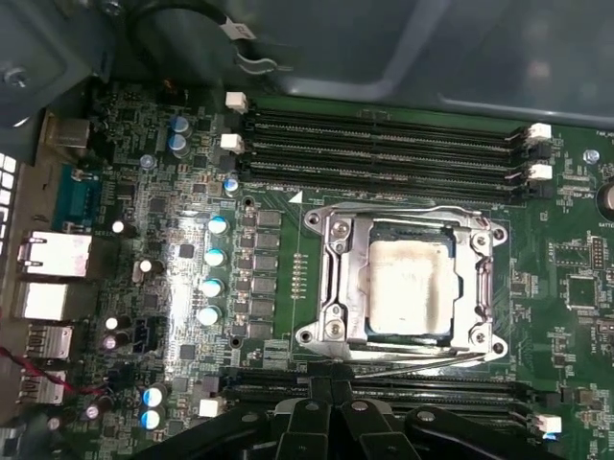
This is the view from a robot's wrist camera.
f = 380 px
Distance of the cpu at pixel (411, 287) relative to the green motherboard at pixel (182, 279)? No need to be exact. Approx. 0.11 m
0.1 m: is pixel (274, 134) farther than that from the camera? Yes
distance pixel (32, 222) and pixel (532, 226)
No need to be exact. Approx. 0.23 m
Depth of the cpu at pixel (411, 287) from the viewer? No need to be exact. Approx. 0.18 m
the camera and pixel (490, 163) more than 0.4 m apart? No
